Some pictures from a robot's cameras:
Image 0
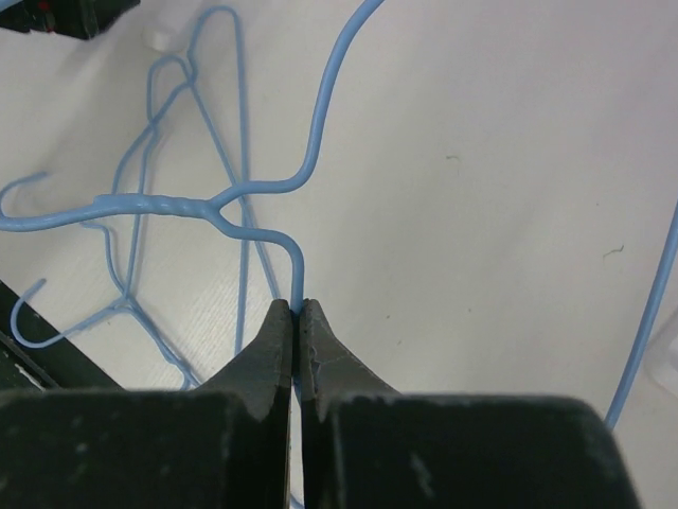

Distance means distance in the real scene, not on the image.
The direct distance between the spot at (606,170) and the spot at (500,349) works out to 16 cm.
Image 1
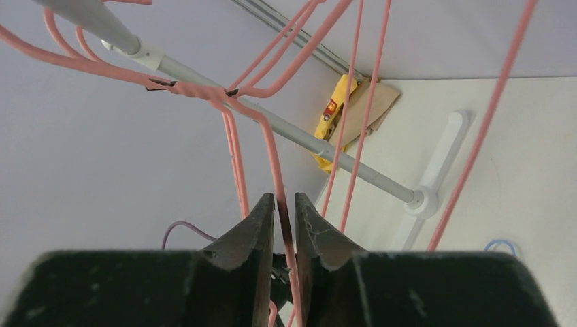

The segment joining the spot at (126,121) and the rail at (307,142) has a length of 49 cm.
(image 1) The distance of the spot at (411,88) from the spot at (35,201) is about 91 cm.
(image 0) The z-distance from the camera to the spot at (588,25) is 39 cm.
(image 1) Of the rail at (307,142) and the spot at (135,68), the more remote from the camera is the spot at (135,68).
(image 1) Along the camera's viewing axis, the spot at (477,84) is 56 cm out.
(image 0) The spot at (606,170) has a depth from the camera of 36 cm.
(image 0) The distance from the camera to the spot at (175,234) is 38 cm.
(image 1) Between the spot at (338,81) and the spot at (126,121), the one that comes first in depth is the spot at (126,121).
